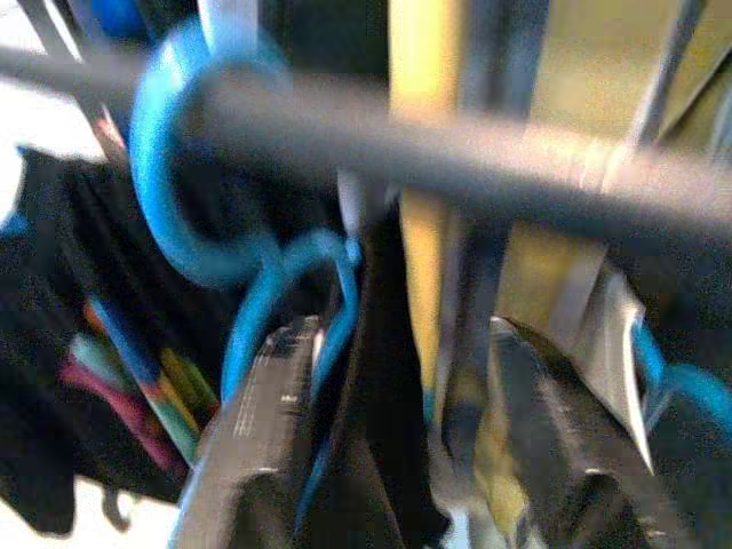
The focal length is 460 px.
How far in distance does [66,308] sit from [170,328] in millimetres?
73

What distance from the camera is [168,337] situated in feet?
1.195

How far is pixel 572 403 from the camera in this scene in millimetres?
77

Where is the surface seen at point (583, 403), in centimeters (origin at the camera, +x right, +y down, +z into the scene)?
(3.7, 2.4, 7.8)

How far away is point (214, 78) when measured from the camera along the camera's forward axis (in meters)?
0.081

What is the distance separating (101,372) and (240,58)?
0.377 metres

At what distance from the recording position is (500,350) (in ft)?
0.334

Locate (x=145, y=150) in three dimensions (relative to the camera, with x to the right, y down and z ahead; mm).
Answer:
(-39, -20, 81)

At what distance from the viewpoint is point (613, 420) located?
0.075m

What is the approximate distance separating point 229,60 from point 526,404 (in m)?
0.082

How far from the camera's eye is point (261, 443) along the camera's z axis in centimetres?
6.8

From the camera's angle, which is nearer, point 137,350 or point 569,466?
point 569,466

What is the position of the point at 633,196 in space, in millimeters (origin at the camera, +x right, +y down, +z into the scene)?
(43, -11, 74)

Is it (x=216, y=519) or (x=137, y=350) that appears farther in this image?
(x=137, y=350)

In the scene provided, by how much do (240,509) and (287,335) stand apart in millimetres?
36

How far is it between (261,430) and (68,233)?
277mm

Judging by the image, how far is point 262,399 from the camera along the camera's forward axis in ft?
0.246

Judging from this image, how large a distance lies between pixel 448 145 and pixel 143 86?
56 mm

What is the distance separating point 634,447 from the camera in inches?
2.75

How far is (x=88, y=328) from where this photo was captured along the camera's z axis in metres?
0.349
